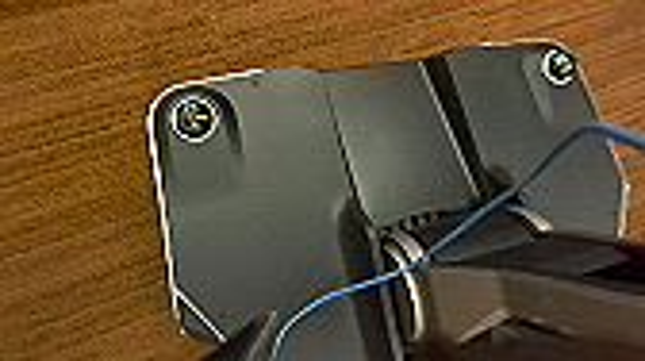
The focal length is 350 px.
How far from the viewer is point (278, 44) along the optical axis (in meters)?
0.729

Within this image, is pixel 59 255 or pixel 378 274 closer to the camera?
pixel 378 274

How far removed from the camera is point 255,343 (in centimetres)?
10.0

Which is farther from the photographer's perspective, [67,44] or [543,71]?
[67,44]

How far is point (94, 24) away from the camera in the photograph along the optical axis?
0.645 meters

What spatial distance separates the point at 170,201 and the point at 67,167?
1.288ft

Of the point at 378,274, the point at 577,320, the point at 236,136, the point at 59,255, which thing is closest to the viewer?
the point at 577,320

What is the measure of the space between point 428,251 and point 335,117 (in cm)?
23.8

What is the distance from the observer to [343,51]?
2.229 feet

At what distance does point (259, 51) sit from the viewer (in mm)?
729

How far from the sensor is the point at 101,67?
0.695m

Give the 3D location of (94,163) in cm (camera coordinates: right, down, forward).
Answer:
(-43.5, -3.4, 66.4)

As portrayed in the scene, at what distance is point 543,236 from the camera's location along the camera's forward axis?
1.181ft

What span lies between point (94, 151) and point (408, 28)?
27.91 inches

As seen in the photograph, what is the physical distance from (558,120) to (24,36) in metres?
0.936

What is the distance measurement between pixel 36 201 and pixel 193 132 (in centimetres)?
42.7

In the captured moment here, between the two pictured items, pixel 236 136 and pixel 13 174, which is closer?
pixel 236 136

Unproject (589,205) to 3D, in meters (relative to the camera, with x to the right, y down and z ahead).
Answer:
(0.404, 0.037, 0.524)

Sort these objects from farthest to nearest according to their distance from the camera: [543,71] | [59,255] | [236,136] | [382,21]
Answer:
[382,21] > [59,255] > [543,71] > [236,136]

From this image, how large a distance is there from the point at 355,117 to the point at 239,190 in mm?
201

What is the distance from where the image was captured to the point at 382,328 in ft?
1.248

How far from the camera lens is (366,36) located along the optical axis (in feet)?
2.464

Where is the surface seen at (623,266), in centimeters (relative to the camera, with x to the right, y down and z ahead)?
(22.9, 6.5, 26.3)
